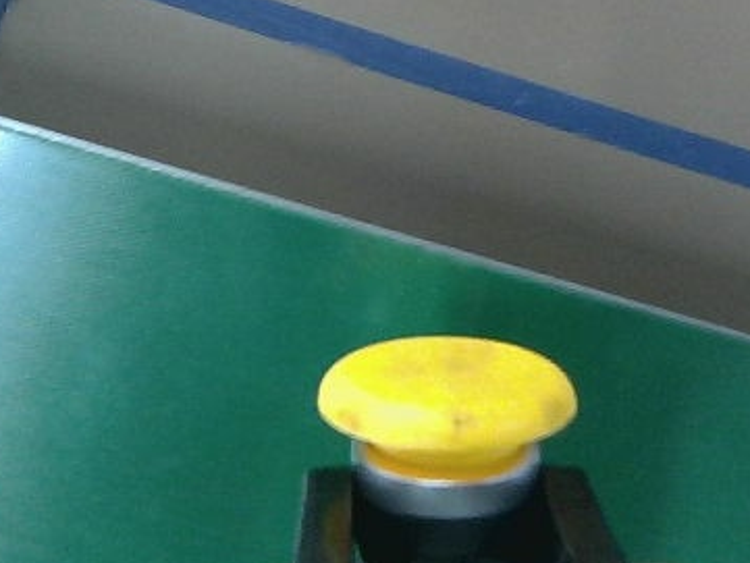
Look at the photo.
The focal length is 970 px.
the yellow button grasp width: 3.9 centimetres
